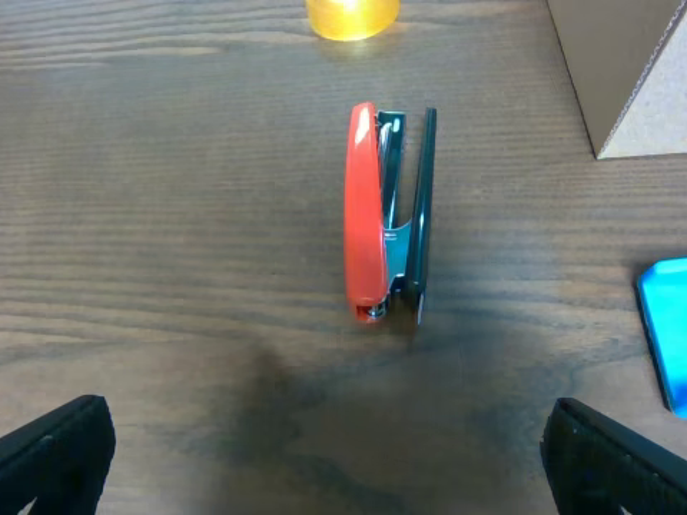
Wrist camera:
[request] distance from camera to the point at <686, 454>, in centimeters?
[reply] 15.3 centimeters
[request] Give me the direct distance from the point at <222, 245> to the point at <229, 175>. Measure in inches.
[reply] 1.6 inches
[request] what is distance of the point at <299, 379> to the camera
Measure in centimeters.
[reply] 17.7 centimeters
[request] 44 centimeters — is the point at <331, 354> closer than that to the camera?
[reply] Yes
